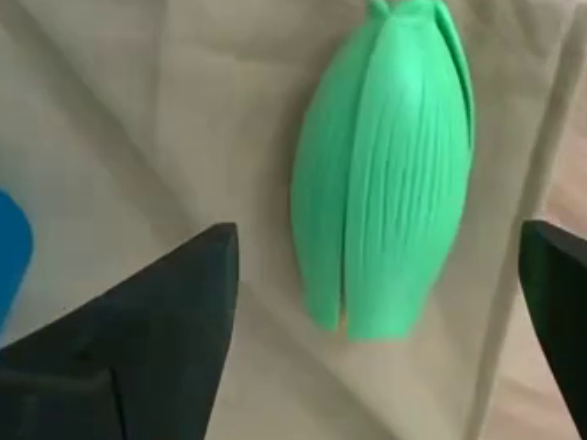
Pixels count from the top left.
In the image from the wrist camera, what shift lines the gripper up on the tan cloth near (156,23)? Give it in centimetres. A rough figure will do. left: 6, then up: 3
